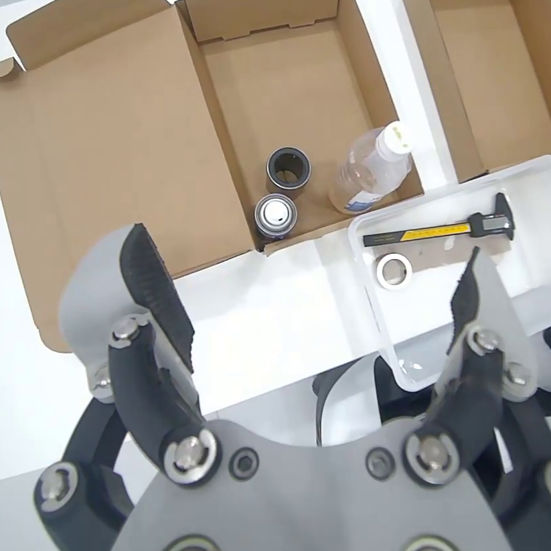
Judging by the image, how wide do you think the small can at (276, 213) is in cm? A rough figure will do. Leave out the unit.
4

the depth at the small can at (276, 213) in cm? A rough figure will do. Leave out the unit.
32

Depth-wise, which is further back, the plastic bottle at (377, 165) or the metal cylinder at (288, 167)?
metal cylinder

